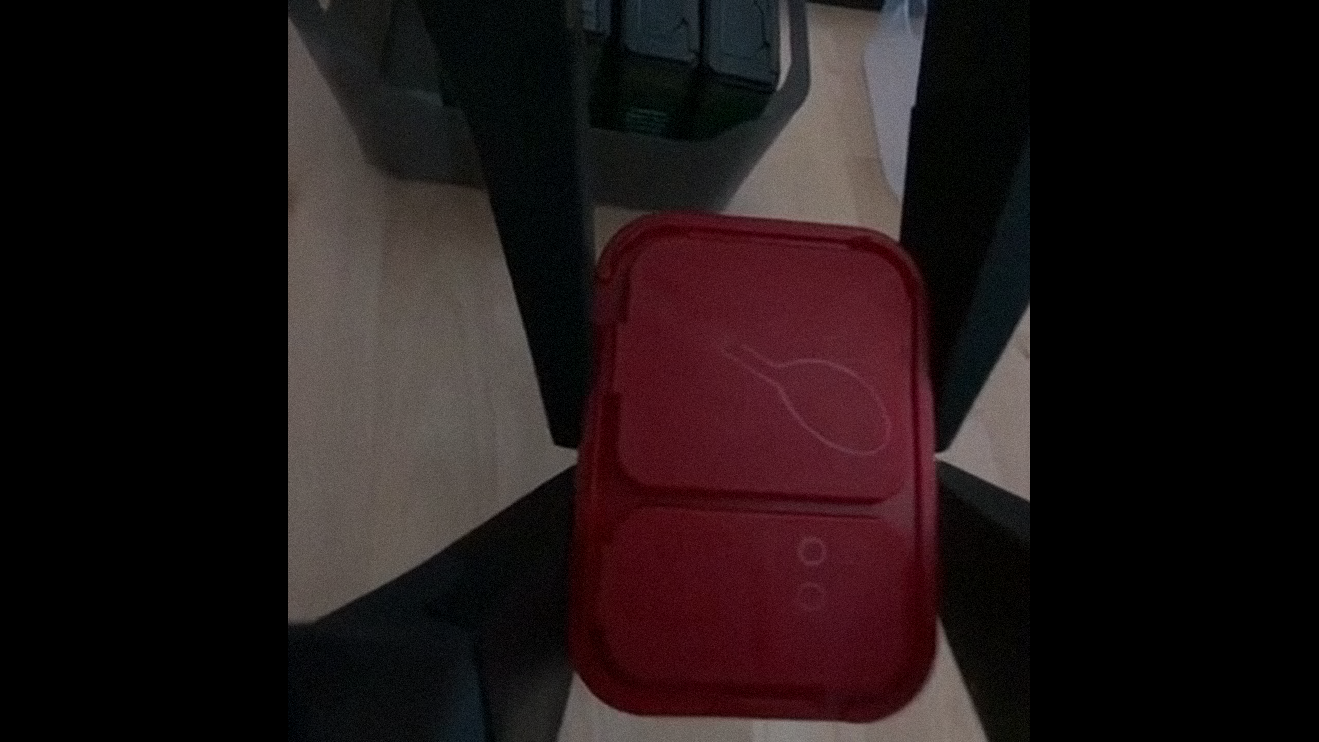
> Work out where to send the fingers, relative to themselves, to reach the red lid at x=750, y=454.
0.3 centimetres left, then 1.7 centimetres up, then 2.1 centimetres back
